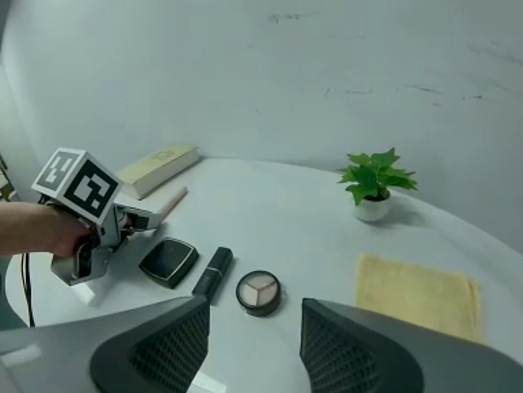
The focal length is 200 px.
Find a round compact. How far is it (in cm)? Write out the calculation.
Location: (256, 290)
Opposite edges: (236, 294), (281, 294)
Span in pixels = 281 - 236 = 45 px
Physical span ~ 4.9 cm
Depth = focal length * physical span / span in pixels = 200 * 4.9 / 45 = 21.8 cm
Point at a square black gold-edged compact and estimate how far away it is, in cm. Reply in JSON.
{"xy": [170, 259], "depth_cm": 26.2}
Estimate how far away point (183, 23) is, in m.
0.381
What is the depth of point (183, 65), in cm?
45.1
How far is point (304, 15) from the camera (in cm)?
29.8
